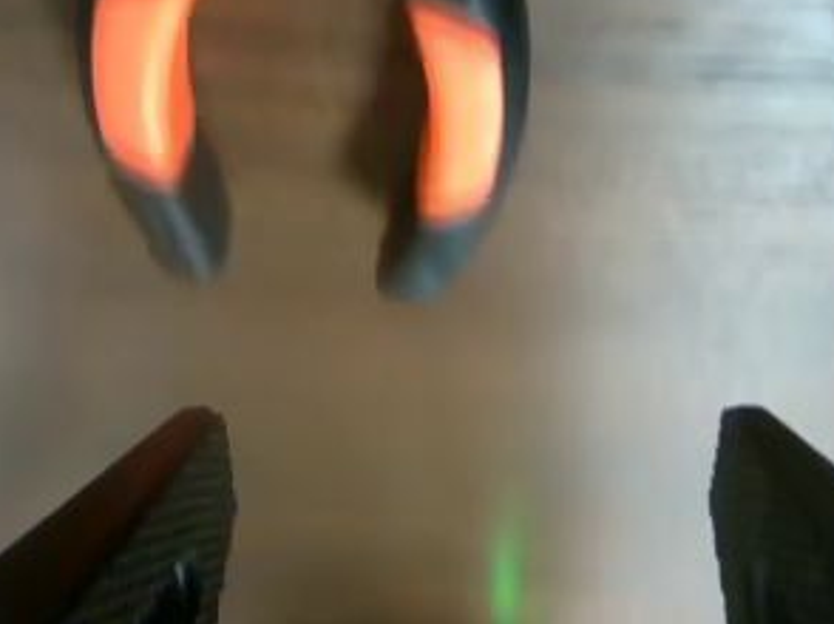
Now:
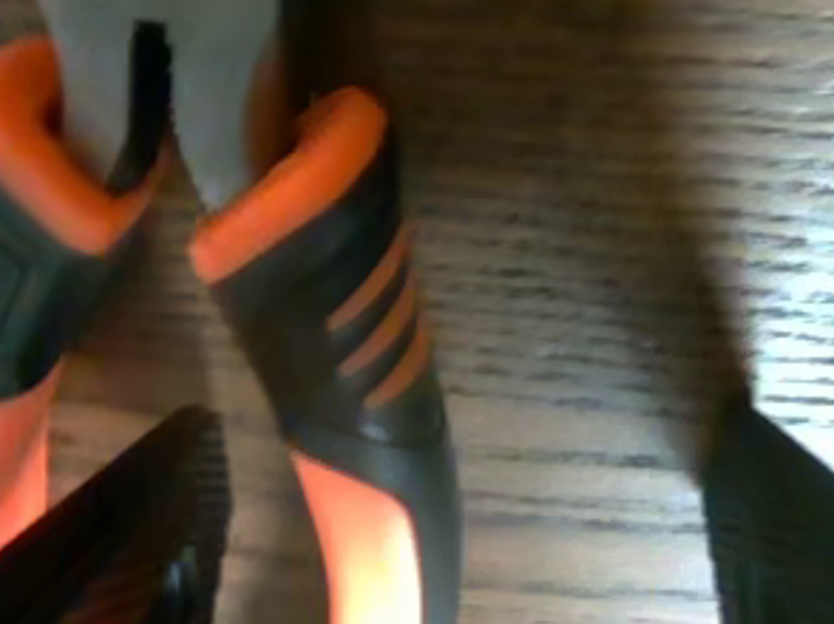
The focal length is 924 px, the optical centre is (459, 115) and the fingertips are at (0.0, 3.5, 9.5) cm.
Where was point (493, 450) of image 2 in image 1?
[549, 19]
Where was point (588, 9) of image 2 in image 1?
out of view
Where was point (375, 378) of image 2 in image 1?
out of view
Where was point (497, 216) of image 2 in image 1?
out of view
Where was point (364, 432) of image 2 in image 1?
out of view
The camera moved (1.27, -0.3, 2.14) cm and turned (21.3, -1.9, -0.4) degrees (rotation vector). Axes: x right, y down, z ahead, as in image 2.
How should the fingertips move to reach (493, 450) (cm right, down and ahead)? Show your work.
Same point in image 1: (549, 19)
Lens distortion: small
Corrected for the turn = (549, 19) rotated by (-21.3, 1.9, 0.4) degrees = (583, 370)
Shift in x = 583 - 493 = 90 px
Pixels from centre = 583 - 459 = 124 px
Depth = (focal length * move right - pixels from centre * move ahead) / shift = (924 * 1.27 - 124 * 2.14) / 90 = (1173.48 - 265.36) / 90 = 908.12 / 90 = 10.1 cm
Right of the camera = (x - centre x) * depth / focal length = (493 - 459) * 10.1 / 924 = 0.4 cm
Down from the camera = (y - centre y) * depth / focal length = (450 - 115) * 10.1 / 924 = 3.7 cm
Offset = (right, down, depth) - fingertips = (0.4, 3.7, 10.1) - (0.0, 3.5, 9.5) = (0.4, 0.2, 0.6) cm
Between the fingers? yes
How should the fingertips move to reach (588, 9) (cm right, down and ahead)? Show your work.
Same point in image 1: out of view, so can't triangulate
Depth by eye: about 7.8 cm
Right of the camera = (x - centre x) * depth / focal length = (588 - 459) * 7.8 / 924 = 1.1 cm
Down from the camera = (y - centre y) * depth / focal length = (9 - 115) * 7.8 / 924 = -0.9 cm
Offset = (right, down, depth) - fingertips = (1.1, -0.9, 7.8) - (0.0, 3.5, 9.5) = (1.1, -4.4, -1.7) cm
Between the fingers? no
